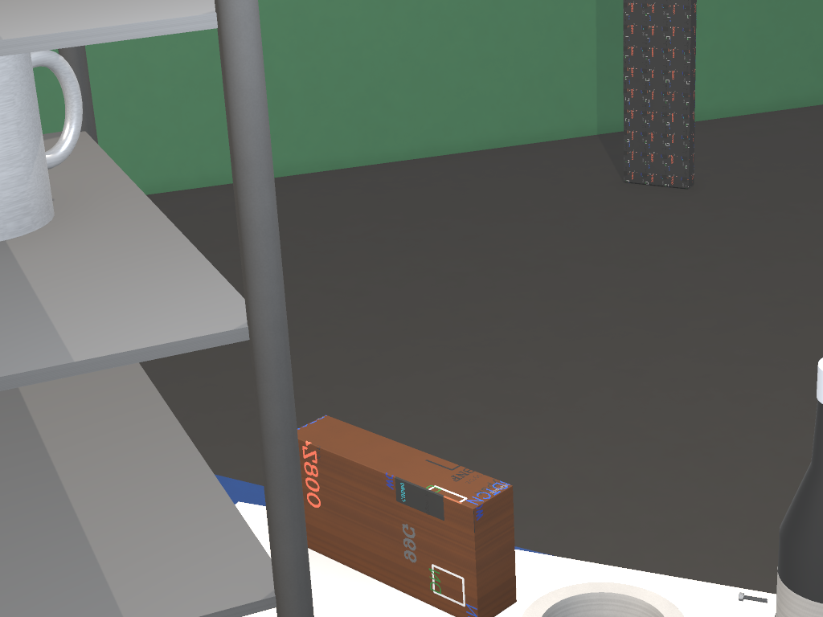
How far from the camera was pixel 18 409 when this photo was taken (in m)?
0.929

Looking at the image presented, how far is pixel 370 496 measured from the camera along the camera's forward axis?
38.18 inches

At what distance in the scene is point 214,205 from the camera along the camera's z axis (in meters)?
4.001

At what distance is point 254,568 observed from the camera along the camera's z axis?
0.738 metres

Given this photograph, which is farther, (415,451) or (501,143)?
(501,143)

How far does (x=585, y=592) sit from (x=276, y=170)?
3368 mm

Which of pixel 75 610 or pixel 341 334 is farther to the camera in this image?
pixel 341 334

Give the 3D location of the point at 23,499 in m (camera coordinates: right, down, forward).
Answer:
(-0.211, 0.104, 0.818)

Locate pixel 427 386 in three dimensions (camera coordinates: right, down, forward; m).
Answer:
(0.030, 0.148, 2.842)

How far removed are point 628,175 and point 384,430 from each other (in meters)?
1.544

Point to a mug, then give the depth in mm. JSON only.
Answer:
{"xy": [26, 140], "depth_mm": 795}

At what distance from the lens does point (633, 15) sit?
150.02 inches

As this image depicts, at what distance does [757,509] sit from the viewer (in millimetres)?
2345

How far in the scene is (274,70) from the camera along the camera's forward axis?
13.481 ft

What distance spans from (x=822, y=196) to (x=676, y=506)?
5.448 ft

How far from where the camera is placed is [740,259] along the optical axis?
339.8cm

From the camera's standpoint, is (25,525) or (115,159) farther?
(115,159)

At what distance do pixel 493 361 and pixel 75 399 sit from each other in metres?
2.031
